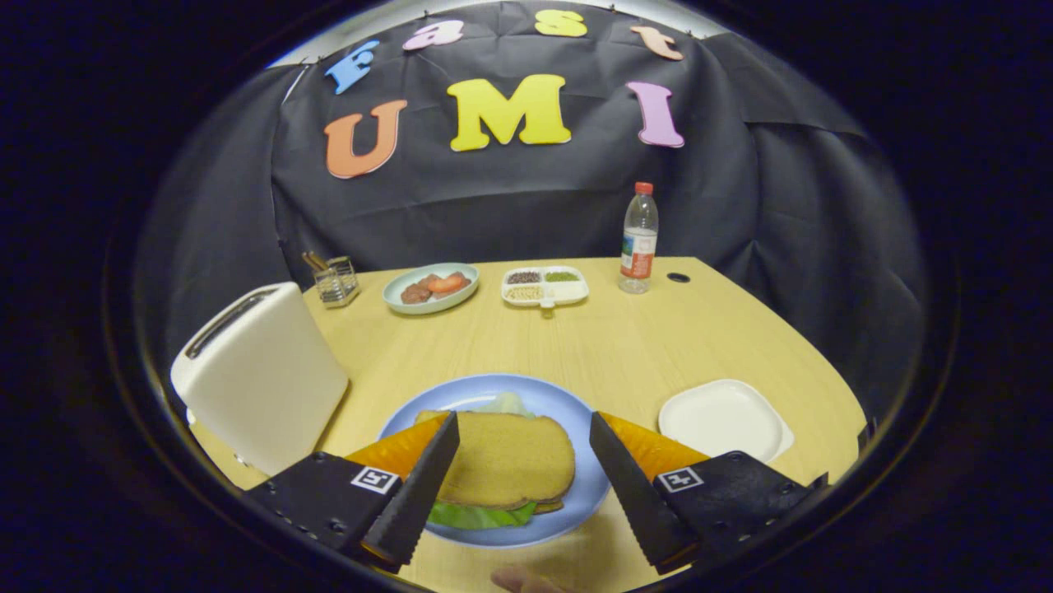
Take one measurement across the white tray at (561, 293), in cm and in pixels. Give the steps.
True size: about 16.3 cm
Edge pixels: (501, 287), (587, 287)
Apparent size = 587 - 501 = 86 px
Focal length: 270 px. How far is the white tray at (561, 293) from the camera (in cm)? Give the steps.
Depth = focal length * true size / apparent size = 270 * 16.3 / 86 = 51.2 cm
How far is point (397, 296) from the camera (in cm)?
48.6
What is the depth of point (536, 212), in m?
0.73
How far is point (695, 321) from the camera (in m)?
0.39
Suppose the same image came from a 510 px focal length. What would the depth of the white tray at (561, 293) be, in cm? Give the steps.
Depth = focal length * true size / apparent size = 510 * 16.3 / 86 = 96.7 cm
